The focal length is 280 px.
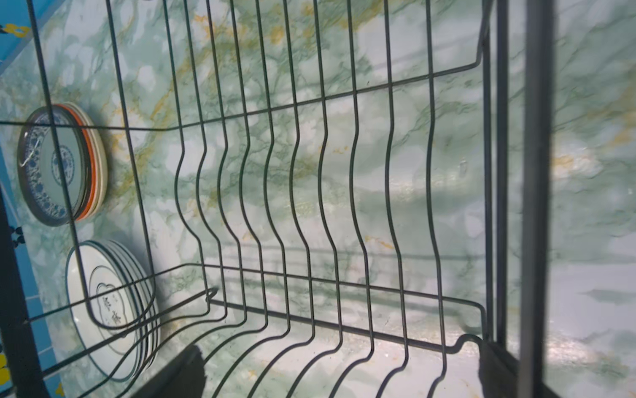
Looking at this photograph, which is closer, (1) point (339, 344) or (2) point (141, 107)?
(1) point (339, 344)

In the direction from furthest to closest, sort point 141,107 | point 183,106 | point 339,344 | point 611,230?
point 141,107 → point 183,106 → point 339,344 → point 611,230

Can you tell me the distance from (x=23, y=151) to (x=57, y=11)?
18.5cm

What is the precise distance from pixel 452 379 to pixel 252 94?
0.273 metres

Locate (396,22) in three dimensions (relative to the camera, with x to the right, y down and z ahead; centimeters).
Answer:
(5.5, -11.4, 19.4)

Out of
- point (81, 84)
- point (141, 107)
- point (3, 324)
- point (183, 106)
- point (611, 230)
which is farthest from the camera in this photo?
point (81, 84)

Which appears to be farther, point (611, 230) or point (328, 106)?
point (328, 106)

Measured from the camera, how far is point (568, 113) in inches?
6.16

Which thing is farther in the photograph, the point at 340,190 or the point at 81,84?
the point at 81,84

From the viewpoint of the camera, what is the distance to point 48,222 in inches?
15.99

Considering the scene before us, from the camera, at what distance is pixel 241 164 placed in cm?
27.5

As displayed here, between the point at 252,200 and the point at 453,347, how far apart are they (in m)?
0.203

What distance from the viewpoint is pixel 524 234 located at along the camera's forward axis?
58 millimetres

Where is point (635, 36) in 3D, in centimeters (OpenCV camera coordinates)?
(16.8, -8.0, 14.0)

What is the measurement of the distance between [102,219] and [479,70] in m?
0.483

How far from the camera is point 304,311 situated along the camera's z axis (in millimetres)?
263

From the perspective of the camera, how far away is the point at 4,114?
51.7cm

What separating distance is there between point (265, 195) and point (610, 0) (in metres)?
0.257

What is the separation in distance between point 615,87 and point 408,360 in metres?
0.213

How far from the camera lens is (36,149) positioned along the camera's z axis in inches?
16.47

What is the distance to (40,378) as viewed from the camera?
18.7 centimetres

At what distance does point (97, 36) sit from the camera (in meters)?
0.365

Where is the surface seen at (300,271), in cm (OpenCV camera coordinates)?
(-1.5, 6.2, 25.9)
